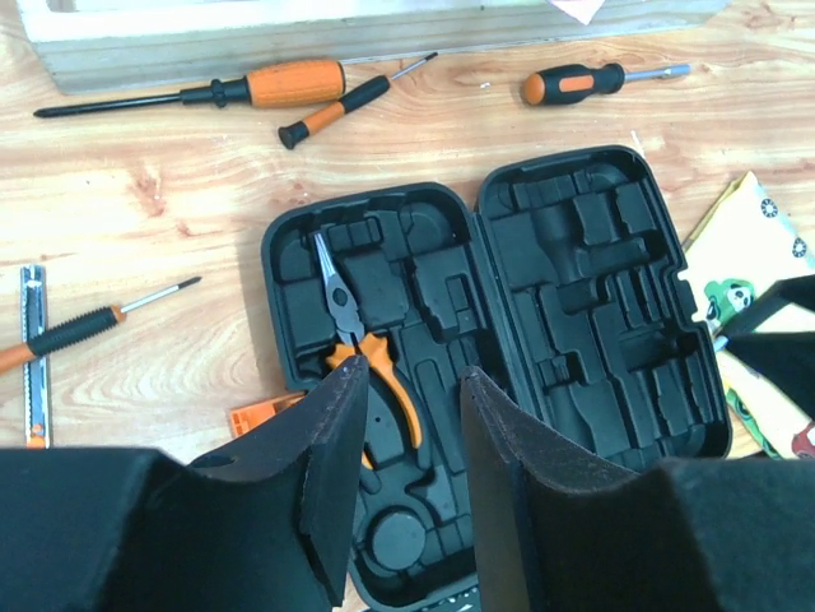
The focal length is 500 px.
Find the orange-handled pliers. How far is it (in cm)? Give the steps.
Pixel: (354, 343)
Endpoints: (329, 364), (374, 335)
Apparent span = √((374 - 329)² + (364 - 335)²) = 54 px
True span ≈ 3.3 cm
Depth = focal length · true span / apparent span = 500 · 3.3 / 54 = 30.6 cm
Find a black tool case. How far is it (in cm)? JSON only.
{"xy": [550, 290], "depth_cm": 35.8}
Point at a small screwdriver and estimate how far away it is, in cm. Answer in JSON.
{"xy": [363, 94], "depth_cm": 35.2}
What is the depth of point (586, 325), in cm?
36.0
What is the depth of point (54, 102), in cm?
29.4
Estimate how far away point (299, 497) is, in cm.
6.7
